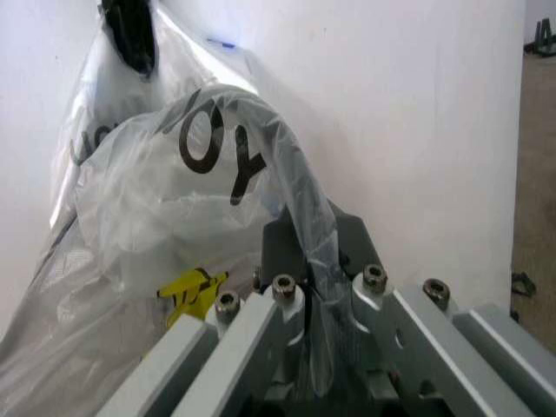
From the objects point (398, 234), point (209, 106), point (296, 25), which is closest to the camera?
point (209, 106)

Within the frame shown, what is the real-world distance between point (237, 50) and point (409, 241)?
1.146ft

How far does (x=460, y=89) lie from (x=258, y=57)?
0.954 ft

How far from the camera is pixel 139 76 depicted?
38.0 cm

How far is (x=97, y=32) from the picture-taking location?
0.35 m

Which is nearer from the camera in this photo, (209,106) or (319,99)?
(209,106)

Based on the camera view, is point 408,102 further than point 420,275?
No

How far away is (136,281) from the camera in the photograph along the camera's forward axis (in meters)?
0.15

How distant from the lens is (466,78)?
0.40 meters

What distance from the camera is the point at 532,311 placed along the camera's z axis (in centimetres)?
57.8

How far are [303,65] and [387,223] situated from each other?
0.23 m

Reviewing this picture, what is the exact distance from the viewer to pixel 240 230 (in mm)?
143

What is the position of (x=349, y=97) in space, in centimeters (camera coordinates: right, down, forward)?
(10.7, -12.2, 40.2)

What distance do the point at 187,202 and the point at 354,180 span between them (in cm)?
33.8

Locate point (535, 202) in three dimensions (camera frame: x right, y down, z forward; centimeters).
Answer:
(80.0, -2.0, 85.4)

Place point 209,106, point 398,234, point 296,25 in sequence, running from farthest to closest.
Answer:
1. point 398,234
2. point 296,25
3. point 209,106

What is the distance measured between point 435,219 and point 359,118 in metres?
0.18

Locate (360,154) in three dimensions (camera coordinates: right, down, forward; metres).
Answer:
(0.130, -0.064, 0.425)

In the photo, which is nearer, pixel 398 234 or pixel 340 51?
pixel 340 51

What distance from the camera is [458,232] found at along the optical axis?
462mm

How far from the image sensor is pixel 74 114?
0.34 m

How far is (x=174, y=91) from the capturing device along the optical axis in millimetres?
368

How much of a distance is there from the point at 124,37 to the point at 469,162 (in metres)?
0.51
